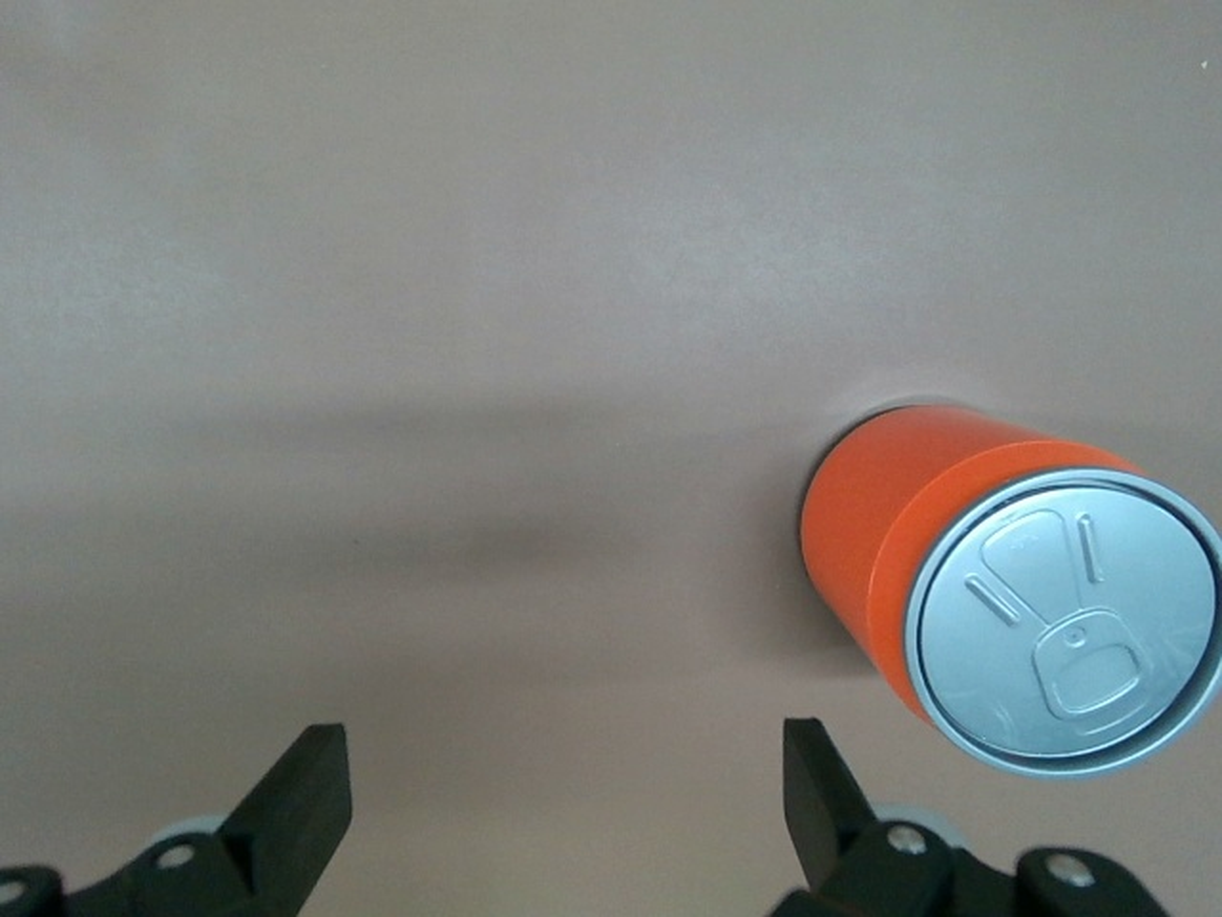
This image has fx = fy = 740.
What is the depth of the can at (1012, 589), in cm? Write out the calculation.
True size ≈ 16.9 cm
Edges: (964, 749), (1058, 438)
Size in the image = sqrt((1058 - 964)^2 + (749 - 438)^2) = 325 px
Depth = focal length * true size / size in the image = 740 * 16.9 / 325 = 38.5 cm
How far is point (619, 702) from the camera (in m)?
0.60
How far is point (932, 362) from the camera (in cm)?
54.3
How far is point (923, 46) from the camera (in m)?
0.51
